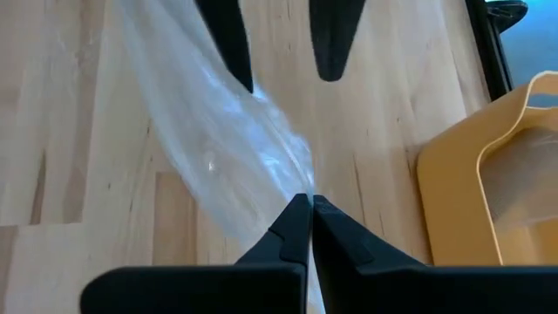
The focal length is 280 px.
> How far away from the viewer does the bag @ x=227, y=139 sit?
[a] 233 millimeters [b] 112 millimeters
a
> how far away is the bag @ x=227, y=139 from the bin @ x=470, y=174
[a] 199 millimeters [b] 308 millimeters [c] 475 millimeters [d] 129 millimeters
a
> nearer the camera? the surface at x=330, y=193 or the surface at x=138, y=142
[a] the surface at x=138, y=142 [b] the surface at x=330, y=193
a
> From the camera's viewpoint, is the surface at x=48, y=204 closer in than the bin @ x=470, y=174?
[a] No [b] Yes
b
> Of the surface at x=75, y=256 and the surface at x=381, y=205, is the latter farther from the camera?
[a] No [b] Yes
b
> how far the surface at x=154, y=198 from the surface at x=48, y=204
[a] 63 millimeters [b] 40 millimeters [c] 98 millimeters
a
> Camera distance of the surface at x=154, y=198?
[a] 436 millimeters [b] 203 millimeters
b
